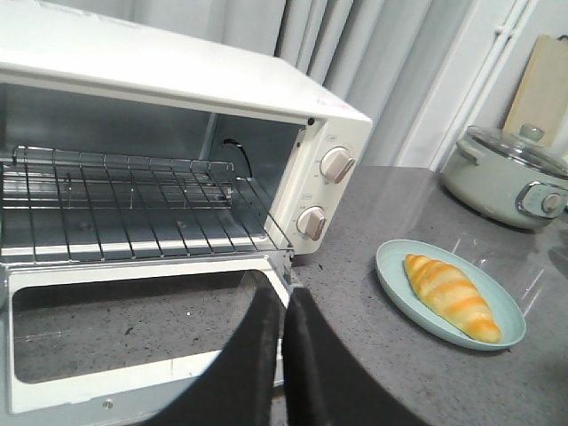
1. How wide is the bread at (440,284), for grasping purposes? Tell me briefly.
About 5.5 cm.
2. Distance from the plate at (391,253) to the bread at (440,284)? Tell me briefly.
Straight line: 8.7 cm.
